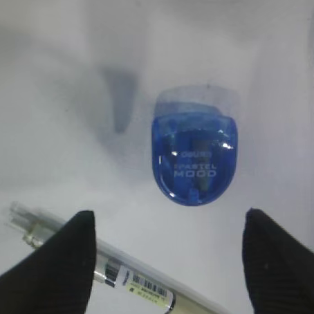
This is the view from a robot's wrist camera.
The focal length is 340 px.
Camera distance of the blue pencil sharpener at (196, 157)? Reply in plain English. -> The z-distance from the camera to the blue pencil sharpener at (196, 157) is 0.140 m.
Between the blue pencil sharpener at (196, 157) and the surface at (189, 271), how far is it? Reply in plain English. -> The real-world distance between the surface at (189, 271) and the blue pencil sharpener at (196, 157) is approximately 0.075 m.
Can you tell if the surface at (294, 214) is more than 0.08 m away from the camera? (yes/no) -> Yes
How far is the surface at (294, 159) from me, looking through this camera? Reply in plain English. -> Relative to the camera, the surface at (294, 159) sits at a depth of 0.159 m.
